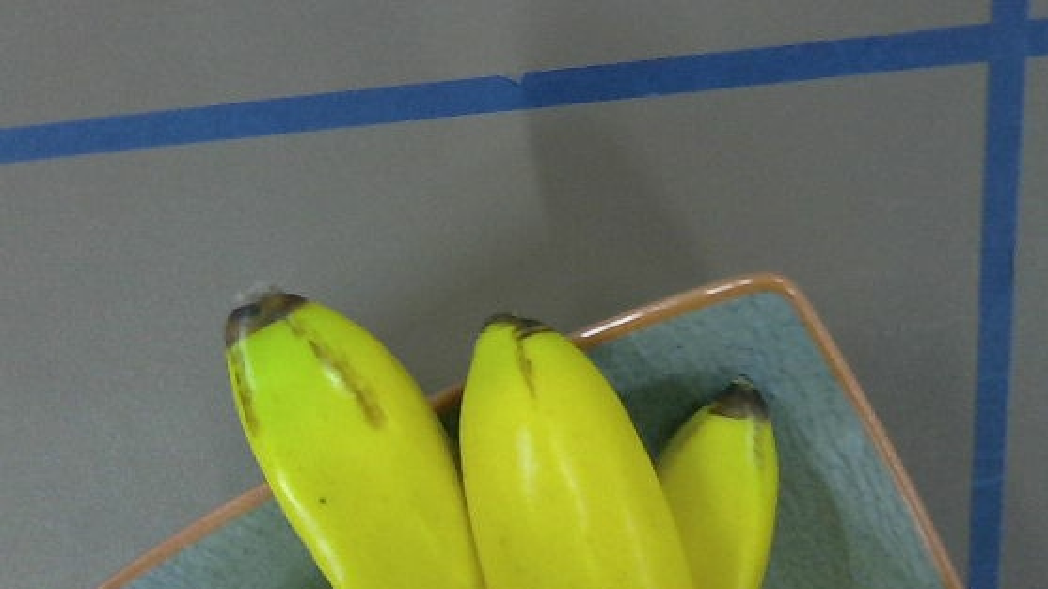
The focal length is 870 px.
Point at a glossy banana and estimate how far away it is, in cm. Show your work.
Position in the image: (349, 443)
Edges: (305, 541), (453, 464)
Apparent size = √((453 - 305)² + (541 - 464)²) = 167 px
Real size ≈ 3.4 cm
Distance from the camera = focal length · real size / apparent size = 870 · 3.4 / 167 = 17.7 cm
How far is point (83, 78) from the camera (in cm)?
25.0
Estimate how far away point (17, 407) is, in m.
0.285
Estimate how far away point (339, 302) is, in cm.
27.0
